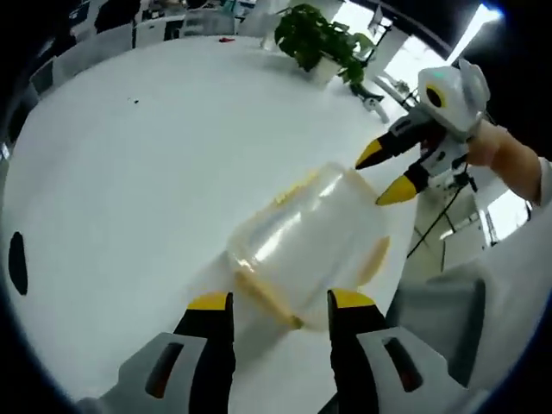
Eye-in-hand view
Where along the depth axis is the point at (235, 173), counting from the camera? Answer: The depth is 24.1 centimeters.
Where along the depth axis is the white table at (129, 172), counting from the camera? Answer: The depth is 18.1 centimeters.
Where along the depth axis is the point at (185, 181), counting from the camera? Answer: The depth is 20.9 centimeters.
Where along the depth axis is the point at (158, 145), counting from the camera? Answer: The depth is 21.6 centimeters.
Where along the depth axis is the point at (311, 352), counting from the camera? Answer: The depth is 16.4 centimeters.
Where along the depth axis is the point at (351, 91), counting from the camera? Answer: The depth is 67.2 centimeters.
